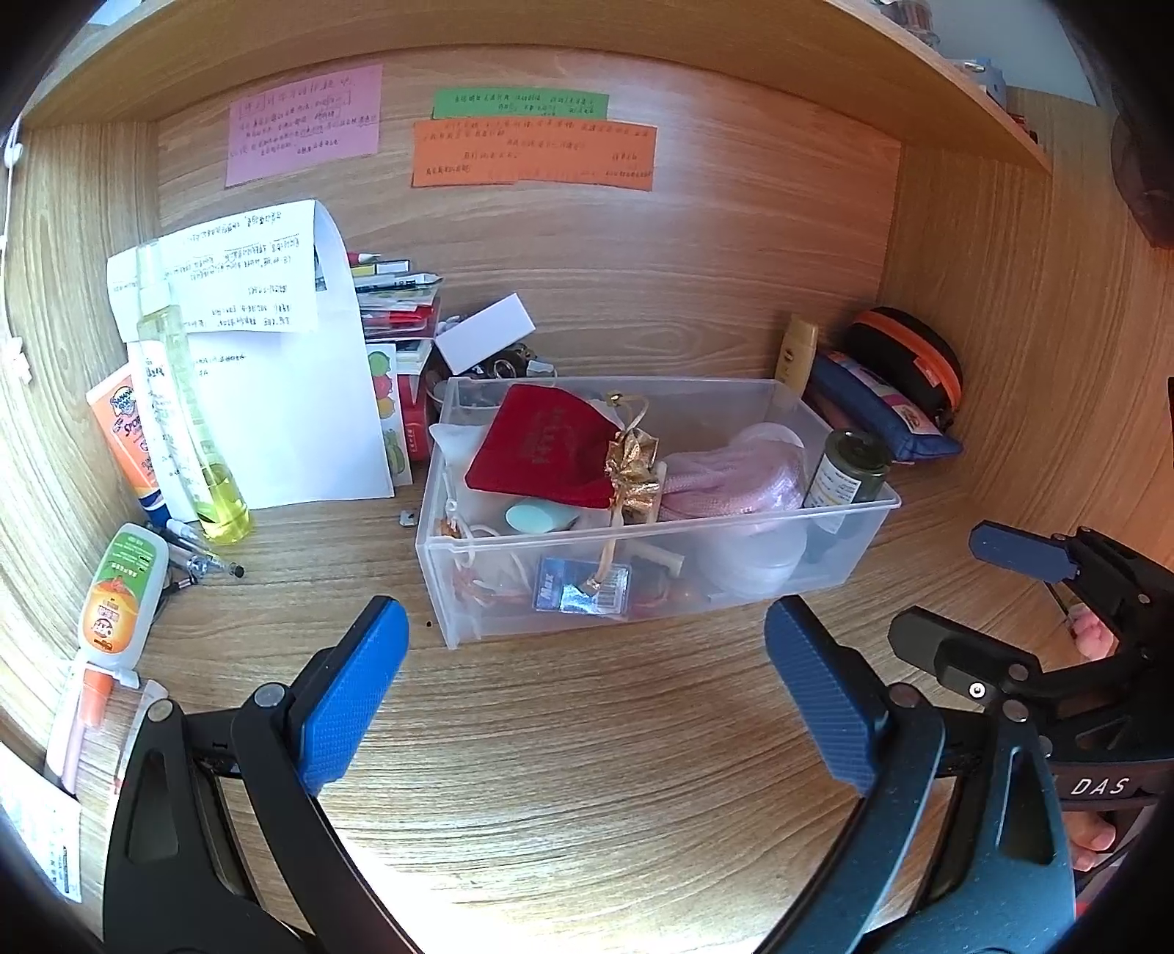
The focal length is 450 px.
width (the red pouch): 61 millimetres
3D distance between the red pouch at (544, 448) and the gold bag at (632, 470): 45 millimetres
